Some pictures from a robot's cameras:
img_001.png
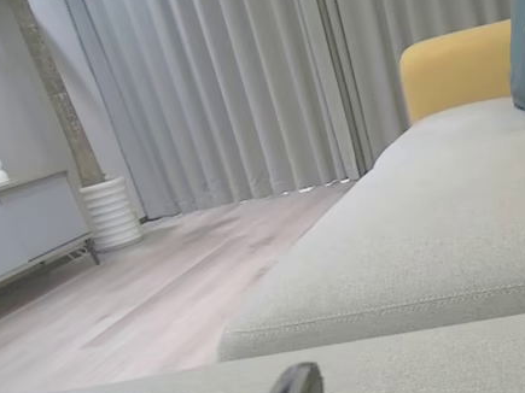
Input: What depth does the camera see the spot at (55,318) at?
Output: It's roughly 2.5 m from the lens.
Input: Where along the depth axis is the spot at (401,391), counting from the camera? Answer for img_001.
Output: I'd estimate 0.4 m.
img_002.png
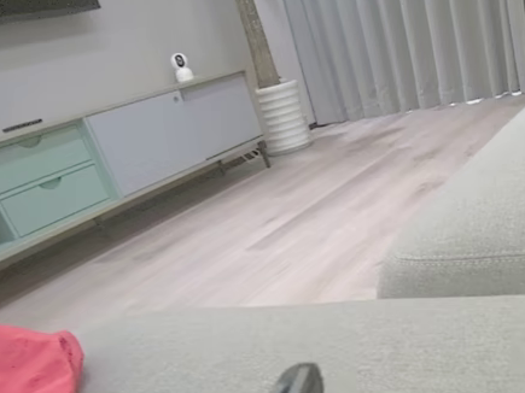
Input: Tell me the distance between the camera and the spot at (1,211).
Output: Its depth is about 2.3 m.
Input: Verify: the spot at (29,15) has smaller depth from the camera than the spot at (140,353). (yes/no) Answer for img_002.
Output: no
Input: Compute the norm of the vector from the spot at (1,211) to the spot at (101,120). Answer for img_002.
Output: That's roughly 0.5 m.
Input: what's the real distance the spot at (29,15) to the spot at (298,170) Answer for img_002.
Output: The distance is about 1.2 m.
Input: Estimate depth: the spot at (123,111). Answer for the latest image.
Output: Somewhere near 2.7 m.
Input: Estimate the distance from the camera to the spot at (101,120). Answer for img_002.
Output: It's 2.6 m away.
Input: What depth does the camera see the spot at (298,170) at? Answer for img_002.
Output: Close to 3.1 m.
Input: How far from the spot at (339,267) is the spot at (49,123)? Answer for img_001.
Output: That's roughly 3.4 m.
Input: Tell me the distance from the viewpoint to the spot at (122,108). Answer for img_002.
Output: Looks like 2.7 m.
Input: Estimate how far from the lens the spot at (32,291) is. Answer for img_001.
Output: 3.2 m from the camera.
